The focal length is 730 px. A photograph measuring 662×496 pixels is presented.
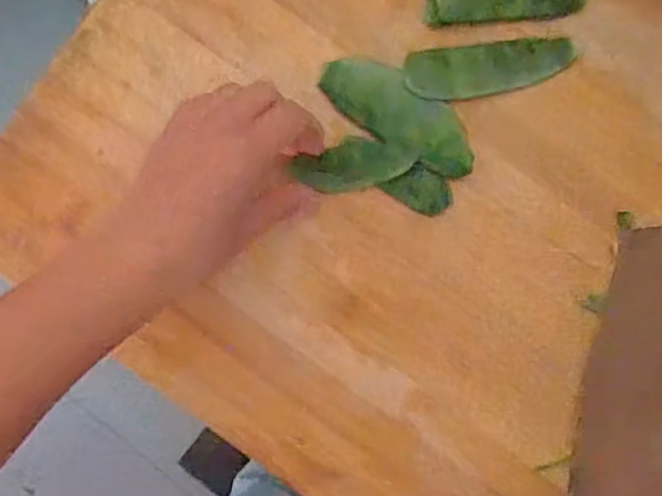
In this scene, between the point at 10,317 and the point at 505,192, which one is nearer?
the point at 10,317

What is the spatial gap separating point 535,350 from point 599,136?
4.86 inches

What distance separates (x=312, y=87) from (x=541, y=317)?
0.178 m

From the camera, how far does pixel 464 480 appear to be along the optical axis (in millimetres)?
390

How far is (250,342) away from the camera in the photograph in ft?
1.296

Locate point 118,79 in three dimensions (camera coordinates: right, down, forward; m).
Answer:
(-0.118, -0.094, 0.411)

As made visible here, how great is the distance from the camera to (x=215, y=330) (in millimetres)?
393

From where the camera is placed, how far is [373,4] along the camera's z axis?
0.410 m

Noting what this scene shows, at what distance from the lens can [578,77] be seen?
16.05 inches

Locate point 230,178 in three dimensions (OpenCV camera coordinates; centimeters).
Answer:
(-4.6, -3.2, 33.3)

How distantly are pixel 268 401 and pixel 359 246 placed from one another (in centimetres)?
9.7

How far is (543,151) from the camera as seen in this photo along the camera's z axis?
0.407 m

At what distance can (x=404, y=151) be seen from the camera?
1.315 ft

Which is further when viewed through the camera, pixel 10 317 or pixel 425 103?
pixel 425 103

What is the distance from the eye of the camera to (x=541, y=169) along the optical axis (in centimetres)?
40.7

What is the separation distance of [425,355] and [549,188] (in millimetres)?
114

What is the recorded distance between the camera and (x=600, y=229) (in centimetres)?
40.1

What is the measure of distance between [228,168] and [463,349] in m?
0.162

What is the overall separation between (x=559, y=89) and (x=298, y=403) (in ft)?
0.735

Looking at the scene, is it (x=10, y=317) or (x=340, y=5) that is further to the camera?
(x=340, y=5)

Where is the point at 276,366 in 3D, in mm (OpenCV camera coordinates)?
(-30, 64, 395)
